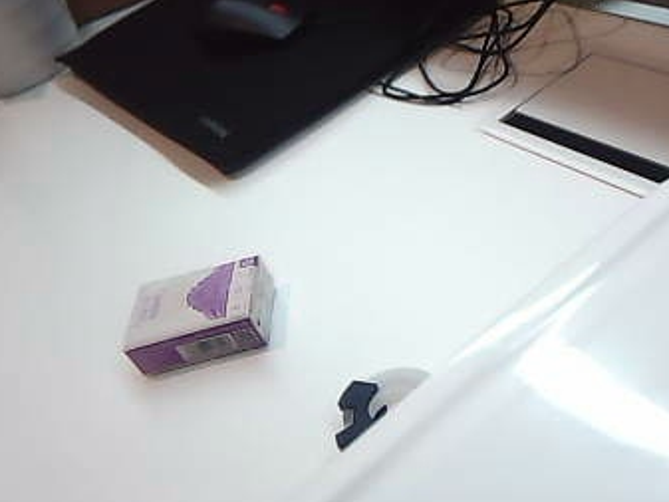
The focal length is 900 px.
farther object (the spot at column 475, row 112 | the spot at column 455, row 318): spot at column 475, row 112
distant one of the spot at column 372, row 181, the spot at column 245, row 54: spot at column 245, row 54
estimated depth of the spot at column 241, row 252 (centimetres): 59.5
